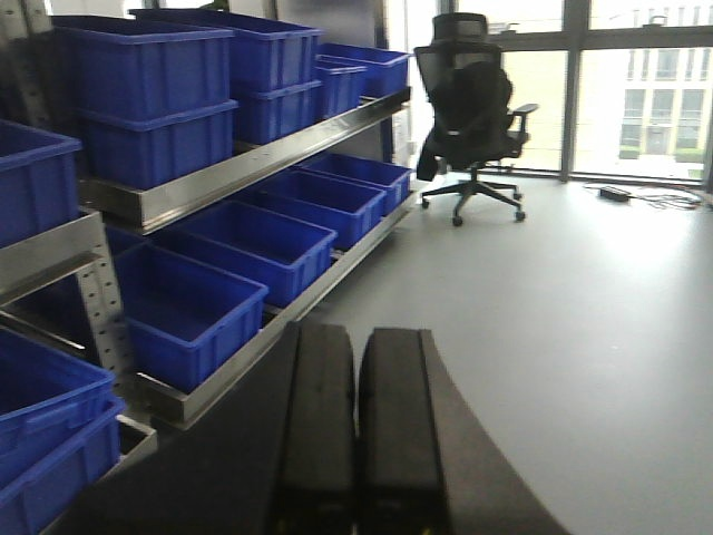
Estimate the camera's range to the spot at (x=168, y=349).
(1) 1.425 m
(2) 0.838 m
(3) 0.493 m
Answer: 1
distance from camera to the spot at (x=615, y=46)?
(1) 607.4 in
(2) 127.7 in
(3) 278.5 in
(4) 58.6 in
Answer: 2
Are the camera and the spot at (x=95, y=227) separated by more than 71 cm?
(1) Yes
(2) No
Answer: 1
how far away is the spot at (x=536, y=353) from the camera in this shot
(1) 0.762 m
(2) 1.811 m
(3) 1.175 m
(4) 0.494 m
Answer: 2
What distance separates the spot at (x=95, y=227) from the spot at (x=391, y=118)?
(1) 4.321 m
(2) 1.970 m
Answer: 2
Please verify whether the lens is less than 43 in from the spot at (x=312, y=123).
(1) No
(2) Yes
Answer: 1
